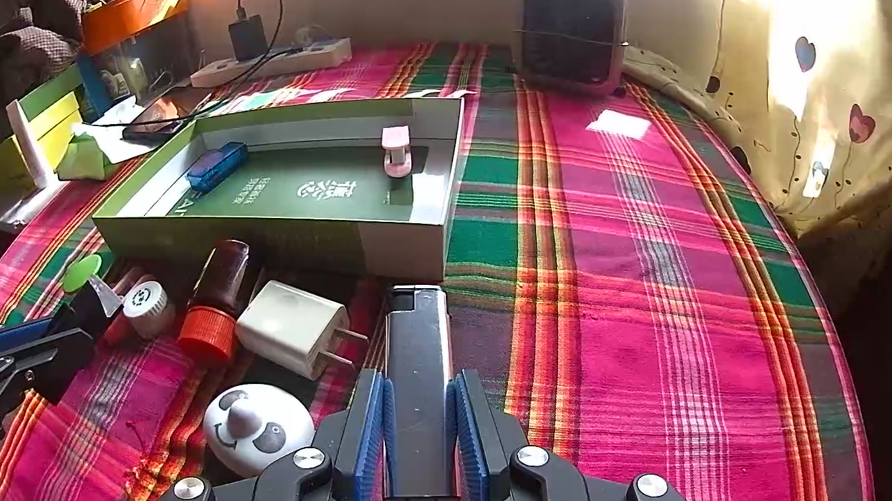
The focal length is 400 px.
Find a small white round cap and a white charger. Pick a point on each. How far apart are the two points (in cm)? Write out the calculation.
Small white round cap: at (143, 305), depth ~ 17.4 cm
White charger: at (295, 327), depth ~ 15.8 cm
Gap across the image ~ 9.4 cm
Depth gap = 17.4 - 15.8 = 1.6 cm
Distance = sqrt(gap across the image**2 + depth gap**2) = sqrt(9.4**2 + 1.6**2) = 9.5 cm
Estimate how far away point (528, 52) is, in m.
0.354
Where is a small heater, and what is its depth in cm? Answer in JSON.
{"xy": [571, 31], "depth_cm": 31.7}
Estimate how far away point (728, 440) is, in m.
0.120
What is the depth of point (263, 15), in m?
0.546
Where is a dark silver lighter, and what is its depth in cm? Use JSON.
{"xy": [417, 366], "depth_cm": 12.2}
